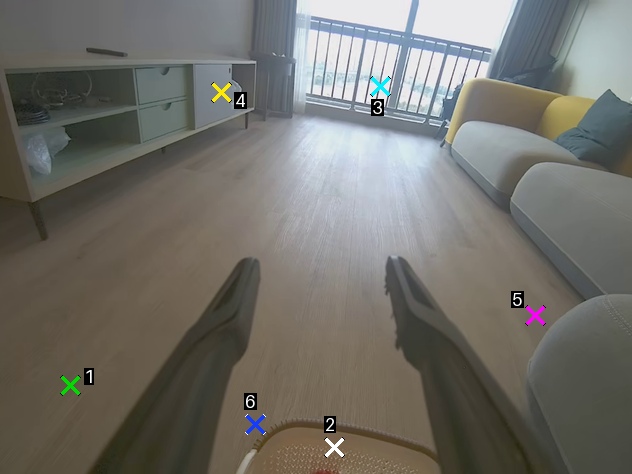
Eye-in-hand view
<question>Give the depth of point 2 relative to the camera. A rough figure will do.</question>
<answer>Looks like 48 centimeters.</answer>
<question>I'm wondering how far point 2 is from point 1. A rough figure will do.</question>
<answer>Roughly 55 centimeters in a straight line.</answer>
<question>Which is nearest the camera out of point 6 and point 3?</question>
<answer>Point 6 is closer.</answer>
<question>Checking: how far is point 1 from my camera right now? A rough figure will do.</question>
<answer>The depth is 66 centimeters.</answer>
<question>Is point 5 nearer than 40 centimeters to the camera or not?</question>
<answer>No</answer>
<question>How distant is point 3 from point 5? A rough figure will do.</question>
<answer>Best guess: 311 centimeters.</answer>
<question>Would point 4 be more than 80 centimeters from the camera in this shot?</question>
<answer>Yes</answer>
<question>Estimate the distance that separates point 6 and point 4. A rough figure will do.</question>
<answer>Just about 184 centimeters.</answer>
